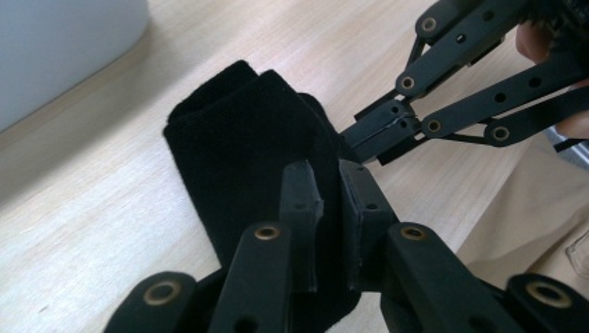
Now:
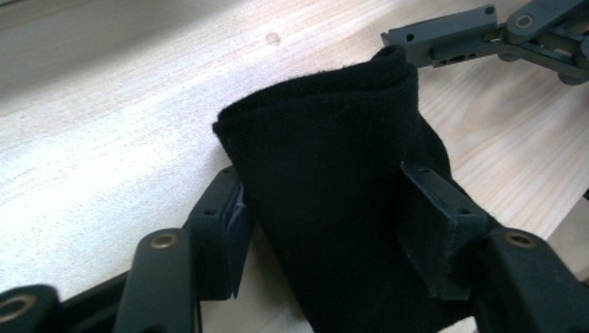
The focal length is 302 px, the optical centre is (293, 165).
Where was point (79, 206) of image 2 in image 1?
[100, 246]
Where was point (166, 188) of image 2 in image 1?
[159, 221]
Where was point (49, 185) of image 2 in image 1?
[77, 235]
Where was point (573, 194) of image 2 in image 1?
[512, 157]
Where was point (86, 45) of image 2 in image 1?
[85, 130]
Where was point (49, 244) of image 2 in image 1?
[85, 277]
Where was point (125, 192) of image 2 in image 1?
[131, 230]
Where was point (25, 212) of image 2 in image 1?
[65, 258]
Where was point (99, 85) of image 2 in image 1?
[99, 157]
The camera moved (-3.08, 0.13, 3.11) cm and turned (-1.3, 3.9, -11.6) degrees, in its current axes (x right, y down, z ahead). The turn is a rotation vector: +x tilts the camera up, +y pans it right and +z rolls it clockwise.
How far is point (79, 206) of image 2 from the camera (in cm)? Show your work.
In image 1: (100, 246)
Lens distortion: small
With the camera's turn undone = (100, 246) rotated by (1.3, -3.9, 11.6) degrees = (58, 198)
Parallax in x = 58 − 79 = -21 px
Pixels from centre = 58 − 293 = -235 px
Depth = (focal length × move right − pixels from centre × move ahead) ÷ parallax = (302 × (-3.08) − (-235) × 3.11) ÷ (-21) = (-930.16 − (-730.85)) ÷ (-21) = -199.31 ÷ (-21) = 9.5 cm
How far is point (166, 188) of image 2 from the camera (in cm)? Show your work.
In image 1: (159, 221)
Lens distortion: small
With the camera's turn undone = (159, 221) rotated by (1.3, -3.9, 11.6) degrees = (126, 185)
Parallax in x = 126 − 166 = -40 px
Pixels from centre = 126 − 293 = -167 px
Depth = (focal length × move right − pixels from centre × move ahead) ÷ parallax = (302 × (-3.08) − (-167) × 3.11) ÷ (-40) = (-930.16 − (-519.37)) ÷ (-40) = -410.79 ÷ (-40) = 10.3 cm
